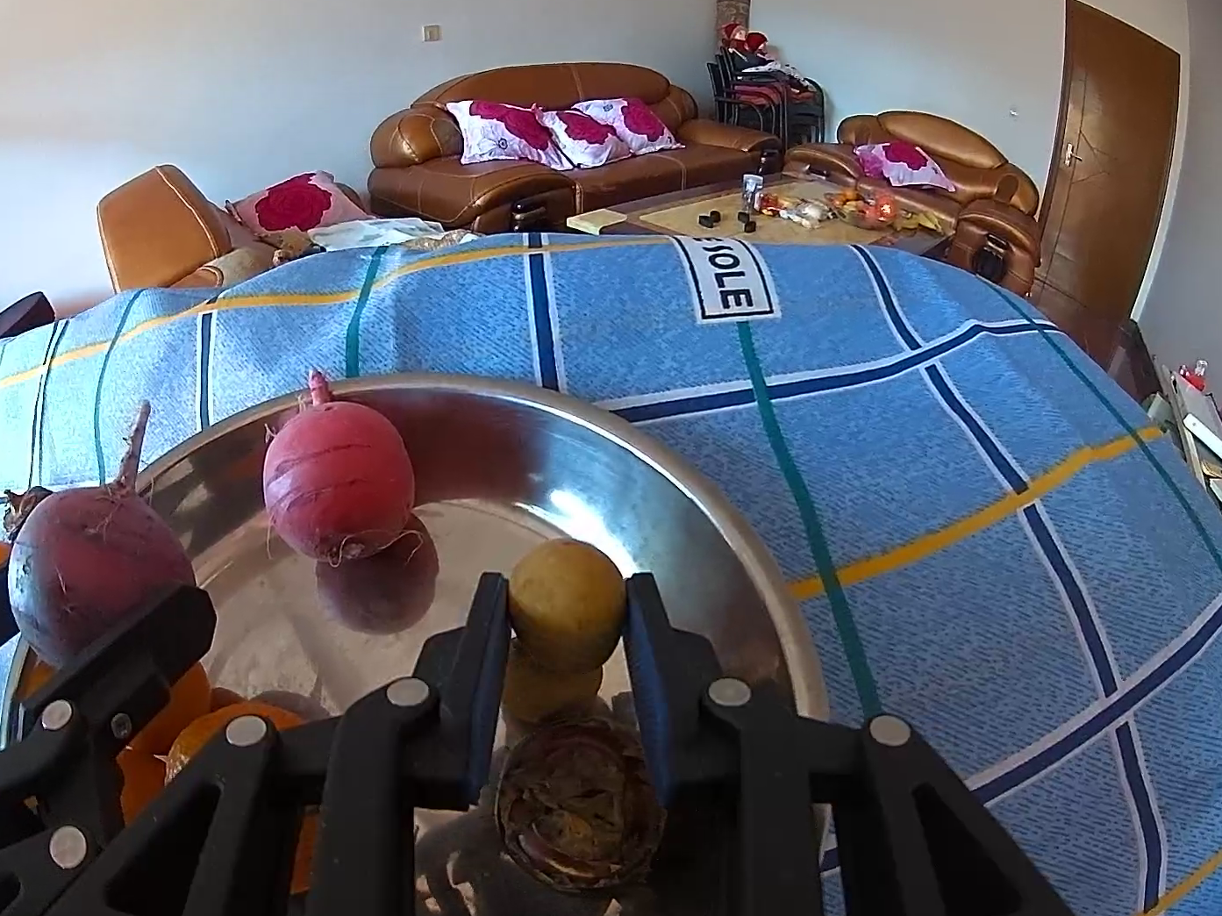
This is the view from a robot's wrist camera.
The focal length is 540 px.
<question>With image x growing to the right, if the target is the pink radish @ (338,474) and the gripper is at the yellow-green fruit @ (567,589), is the error (target x minus gripper x) negative or positive?
[A] negative
[B] positive</question>
<answer>A</answer>
<question>If a divider is placed between the yellow-green fruit @ (567,589) and the pink radish, on which side of it in the image does the pink radish end up, right or left?
[A] left
[B] right</question>
<answer>A</answer>
